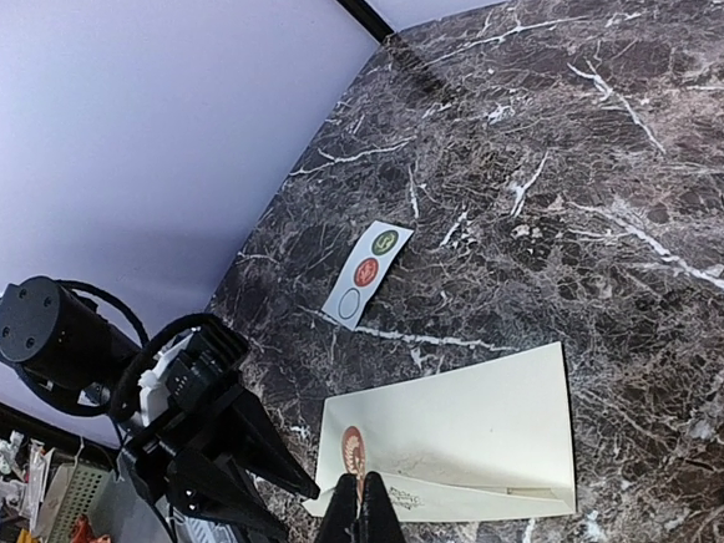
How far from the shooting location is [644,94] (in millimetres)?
287

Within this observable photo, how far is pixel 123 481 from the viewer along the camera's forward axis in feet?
2.00

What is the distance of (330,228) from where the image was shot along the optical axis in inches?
20.81

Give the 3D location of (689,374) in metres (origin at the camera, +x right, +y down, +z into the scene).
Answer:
(0.184, 0.057, 0.186)

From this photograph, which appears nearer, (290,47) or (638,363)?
(638,363)

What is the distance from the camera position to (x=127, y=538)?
51.5cm

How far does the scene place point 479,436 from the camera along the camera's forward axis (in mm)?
262

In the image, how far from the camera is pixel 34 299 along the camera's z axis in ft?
0.67

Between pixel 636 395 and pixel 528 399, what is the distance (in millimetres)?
70

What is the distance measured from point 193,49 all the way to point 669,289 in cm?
73.3

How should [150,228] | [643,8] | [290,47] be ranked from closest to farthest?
[643,8], [150,228], [290,47]

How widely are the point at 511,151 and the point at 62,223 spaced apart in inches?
25.52

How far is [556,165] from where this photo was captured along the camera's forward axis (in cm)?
32.7

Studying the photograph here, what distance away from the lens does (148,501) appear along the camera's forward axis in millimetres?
222

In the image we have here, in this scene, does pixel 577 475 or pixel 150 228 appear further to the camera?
pixel 150 228

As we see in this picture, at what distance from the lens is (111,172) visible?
0.59m

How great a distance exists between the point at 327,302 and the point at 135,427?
0.845 feet

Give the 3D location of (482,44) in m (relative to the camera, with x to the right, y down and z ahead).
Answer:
(0.161, -0.302, 0.498)

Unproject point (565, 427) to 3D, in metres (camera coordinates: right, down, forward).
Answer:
(0.122, 0.093, 0.225)

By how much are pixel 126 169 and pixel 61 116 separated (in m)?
0.14

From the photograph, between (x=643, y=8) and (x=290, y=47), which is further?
(x=290, y=47)

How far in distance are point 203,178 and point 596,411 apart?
2.171 feet

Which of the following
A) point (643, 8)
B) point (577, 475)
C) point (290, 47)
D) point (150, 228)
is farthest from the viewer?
point (290, 47)
